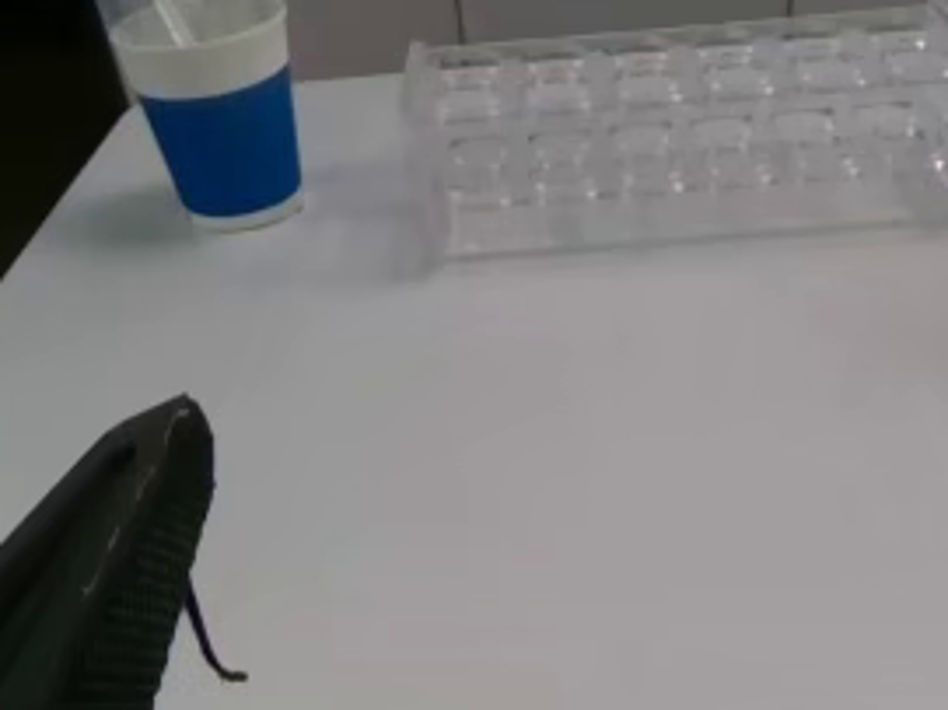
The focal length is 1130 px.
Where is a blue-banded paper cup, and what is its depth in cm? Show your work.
Location: (211, 85)
Opposite edges: (148, 118), (291, 105)
Span in pixels = √((291 − 148)² + (118 − 105)²) = 144 px
Physical span ≈ 6.3 cm
Distance = focal length × physical span ÷ span in pixels = 1130 × 6.3 ÷ 144 = 49.4 cm
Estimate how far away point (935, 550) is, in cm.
34.2
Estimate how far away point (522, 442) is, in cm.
39.9
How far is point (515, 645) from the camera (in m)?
0.328
